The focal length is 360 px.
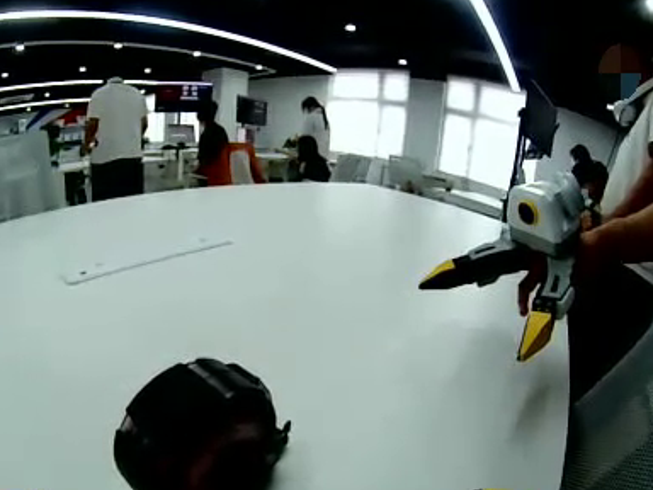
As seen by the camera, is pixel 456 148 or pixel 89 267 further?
pixel 456 148

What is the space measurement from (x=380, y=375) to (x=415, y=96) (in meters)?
6.321

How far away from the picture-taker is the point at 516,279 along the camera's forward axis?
2.253 ft

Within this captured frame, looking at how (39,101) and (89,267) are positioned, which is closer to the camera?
(89,267)

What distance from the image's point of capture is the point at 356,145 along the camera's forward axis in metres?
6.596

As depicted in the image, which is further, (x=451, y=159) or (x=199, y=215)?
(x=451, y=159)

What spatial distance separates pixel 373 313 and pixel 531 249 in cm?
20.4

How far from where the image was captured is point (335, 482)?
190mm

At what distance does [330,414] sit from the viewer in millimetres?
252

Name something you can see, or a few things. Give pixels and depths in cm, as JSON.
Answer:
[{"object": "tape measure", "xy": [198, 444], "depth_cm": 12.4}]

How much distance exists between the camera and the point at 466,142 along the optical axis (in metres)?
5.390

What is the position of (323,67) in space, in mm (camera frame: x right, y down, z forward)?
(52, -3395, 6253)

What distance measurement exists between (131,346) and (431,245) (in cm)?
68.4

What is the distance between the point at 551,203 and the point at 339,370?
0.842 feet

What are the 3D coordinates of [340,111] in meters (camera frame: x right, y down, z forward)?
(0.335, -2.617, 6.697)

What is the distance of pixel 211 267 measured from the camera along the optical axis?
0.501 meters

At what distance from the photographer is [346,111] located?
6651 millimetres

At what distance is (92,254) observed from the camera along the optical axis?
503 mm
